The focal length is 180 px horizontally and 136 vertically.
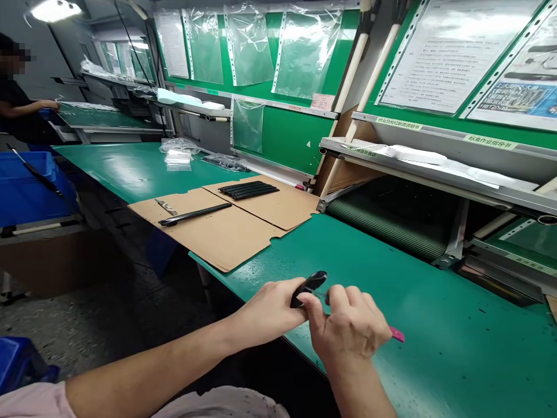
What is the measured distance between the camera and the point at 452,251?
0.50 metres

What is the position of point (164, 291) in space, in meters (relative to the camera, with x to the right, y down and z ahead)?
(-0.739, 0.715, 1.314)

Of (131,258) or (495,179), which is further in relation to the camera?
(131,258)

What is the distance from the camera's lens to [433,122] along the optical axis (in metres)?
0.47

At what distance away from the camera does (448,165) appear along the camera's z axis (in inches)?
18.59

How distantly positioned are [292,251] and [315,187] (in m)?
0.51

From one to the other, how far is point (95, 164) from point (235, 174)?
25.95 inches

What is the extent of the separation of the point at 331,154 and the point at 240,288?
1.905 ft

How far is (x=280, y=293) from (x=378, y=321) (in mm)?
126

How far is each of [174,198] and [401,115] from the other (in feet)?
4.52

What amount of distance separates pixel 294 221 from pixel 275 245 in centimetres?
15.4

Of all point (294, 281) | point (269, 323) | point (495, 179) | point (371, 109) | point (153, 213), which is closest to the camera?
point (269, 323)

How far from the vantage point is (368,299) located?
0.778ft

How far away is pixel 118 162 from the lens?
109.3 centimetres

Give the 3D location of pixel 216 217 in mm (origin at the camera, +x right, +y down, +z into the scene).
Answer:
(-207, 37, 664)

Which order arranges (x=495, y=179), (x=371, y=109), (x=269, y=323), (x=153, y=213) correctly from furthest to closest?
(x=153, y=213), (x=371, y=109), (x=495, y=179), (x=269, y=323)

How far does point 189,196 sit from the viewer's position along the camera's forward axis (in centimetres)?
136.9

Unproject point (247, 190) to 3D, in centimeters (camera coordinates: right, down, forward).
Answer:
(-13.4, -11.1, 85.4)

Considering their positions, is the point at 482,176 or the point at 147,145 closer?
the point at 482,176

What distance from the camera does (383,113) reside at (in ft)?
1.79

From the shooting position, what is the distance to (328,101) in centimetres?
66.1

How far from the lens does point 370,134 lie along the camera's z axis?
656 millimetres
